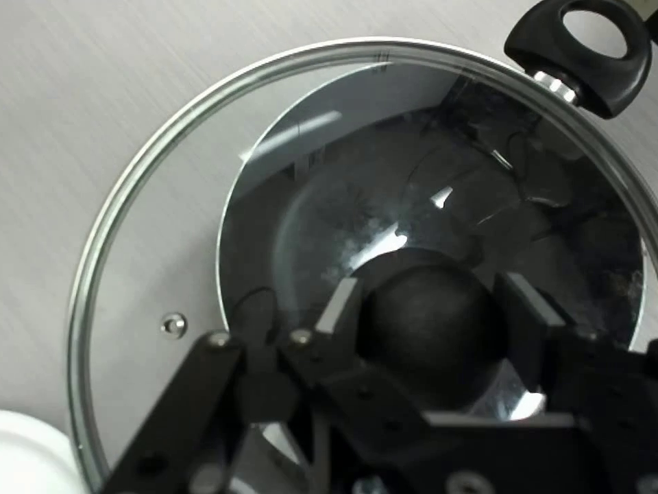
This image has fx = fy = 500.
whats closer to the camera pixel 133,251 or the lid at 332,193 lid at 332,193
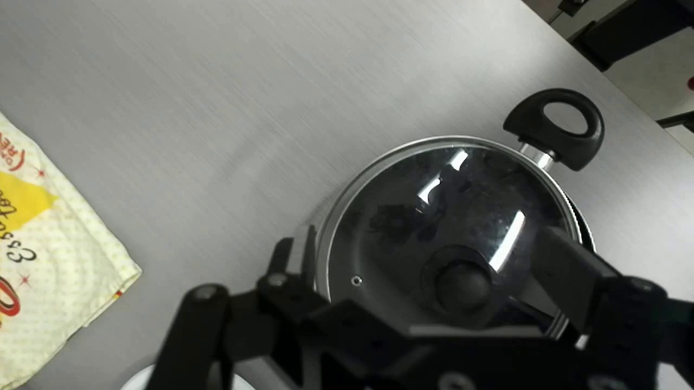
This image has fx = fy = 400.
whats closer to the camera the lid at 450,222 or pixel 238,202 lid at 450,222
